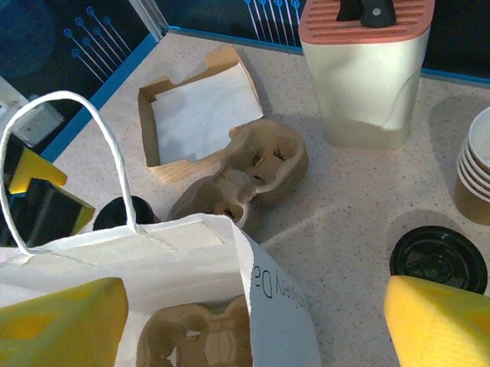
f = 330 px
Reading the image from right to left, which do you come to first, the loose black lid or the pulp cup carrier?
the loose black lid
If someone behind the camera can't find the loose black lid, should I say check to the left or right of the pulp cup carrier?
right
If the robot collected items in top-down order as shown in the photo, which of the knife block at pixel (365,62) or the pulp cup carrier would be collected later?
the pulp cup carrier
